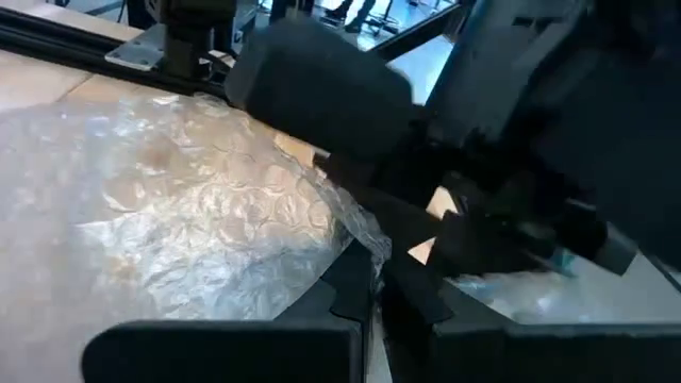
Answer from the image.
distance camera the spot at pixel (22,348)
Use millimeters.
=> Roughly 183 millimeters
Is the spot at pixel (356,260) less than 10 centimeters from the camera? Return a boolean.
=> True
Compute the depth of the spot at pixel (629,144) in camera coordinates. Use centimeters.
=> Roughly 9.3 centimeters
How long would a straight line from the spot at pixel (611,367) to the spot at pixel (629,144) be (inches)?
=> Roughly 3.3 inches
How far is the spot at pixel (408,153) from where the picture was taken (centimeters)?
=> Roughly 12.1 centimeters
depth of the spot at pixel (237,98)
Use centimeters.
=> Roughly 9.4 centimeters
